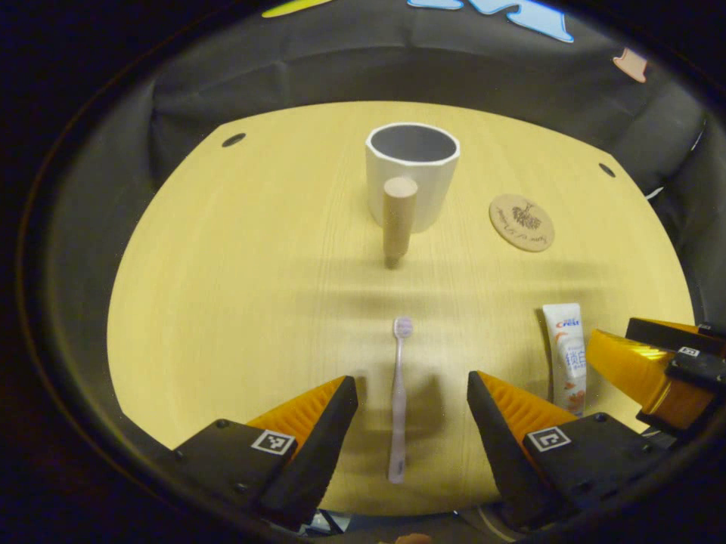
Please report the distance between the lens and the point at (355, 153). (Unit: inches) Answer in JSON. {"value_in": 13.2}
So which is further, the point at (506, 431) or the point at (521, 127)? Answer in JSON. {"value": "point at (521, 127)"}
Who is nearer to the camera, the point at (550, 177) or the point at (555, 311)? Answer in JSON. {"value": "point at (555, 311)"}
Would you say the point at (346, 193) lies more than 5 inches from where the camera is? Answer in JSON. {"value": true}
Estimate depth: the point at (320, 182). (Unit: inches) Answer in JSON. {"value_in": 12.0}
